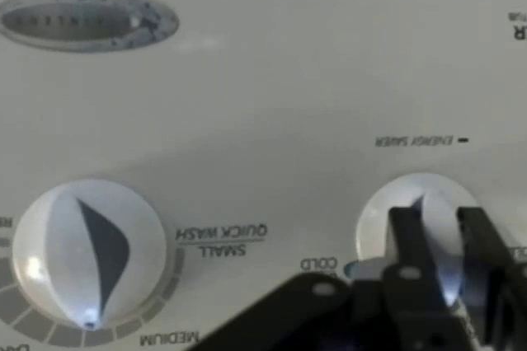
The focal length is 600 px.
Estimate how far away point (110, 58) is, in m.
0.170
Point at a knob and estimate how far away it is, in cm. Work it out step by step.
Pixel: (91, 236)
Endpoints: (31, 203), (146, 299)
Apparent span = sqrt((146 - 31)**2 + (299 - 203)**2) = 150 px
Physical span ~ 3.9 cm
Distance from the camera = focal length * physical span / apparent span = 600 * 3.9 / 150 = 15.6 cm
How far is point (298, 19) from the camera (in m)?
0.182
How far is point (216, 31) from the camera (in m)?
0.177
